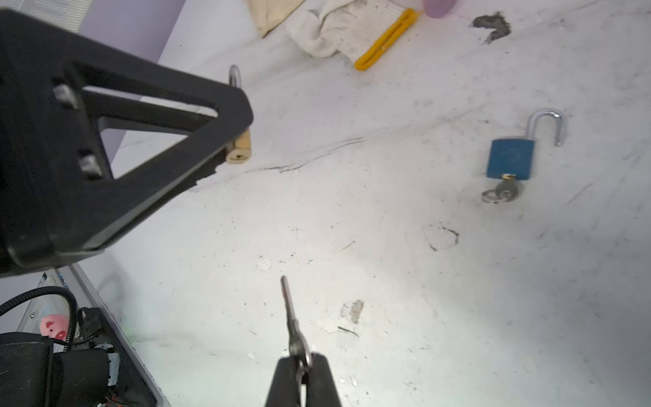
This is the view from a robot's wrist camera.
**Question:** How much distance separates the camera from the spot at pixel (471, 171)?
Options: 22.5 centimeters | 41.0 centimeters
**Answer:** 22.5 centimeters

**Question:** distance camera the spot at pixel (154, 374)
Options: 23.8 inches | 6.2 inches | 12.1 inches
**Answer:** 12.1 inches

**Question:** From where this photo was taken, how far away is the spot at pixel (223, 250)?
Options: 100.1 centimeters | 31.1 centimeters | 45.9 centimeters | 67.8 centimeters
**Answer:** 31.1 centimeters

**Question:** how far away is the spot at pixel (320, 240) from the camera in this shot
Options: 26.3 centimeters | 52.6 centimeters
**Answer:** 26.3 centimeters

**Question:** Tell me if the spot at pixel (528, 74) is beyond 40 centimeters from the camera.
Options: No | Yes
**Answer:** No

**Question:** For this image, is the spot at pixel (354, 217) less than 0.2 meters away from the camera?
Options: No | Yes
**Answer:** No

